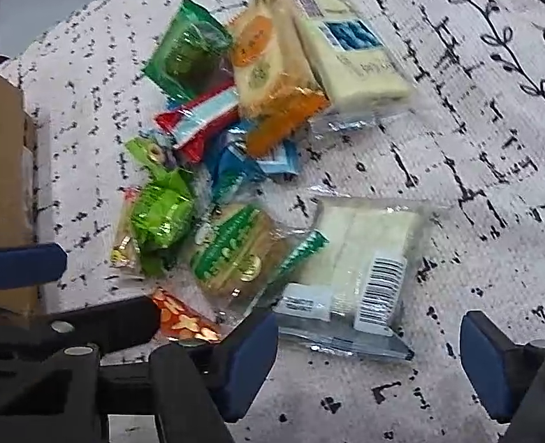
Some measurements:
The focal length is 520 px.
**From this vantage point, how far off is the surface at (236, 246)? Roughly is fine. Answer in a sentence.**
The image puts the surface at (236, 246) at a depth of 25 centimeters.

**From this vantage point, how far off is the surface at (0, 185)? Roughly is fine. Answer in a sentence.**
The image puts the surface at (0, 185) at a depth of 31 centimeters.

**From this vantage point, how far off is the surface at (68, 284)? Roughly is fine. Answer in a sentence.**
The image puts the surface at (68, 284) at a depth of 31 centimeters.

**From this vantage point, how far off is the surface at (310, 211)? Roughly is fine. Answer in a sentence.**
The image puts the surface at (310, 211) at a depth of 27 centimeters.

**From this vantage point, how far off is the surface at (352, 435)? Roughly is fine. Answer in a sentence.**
The image puts the surface at (352, 435) at a depth of 20 centimeters.

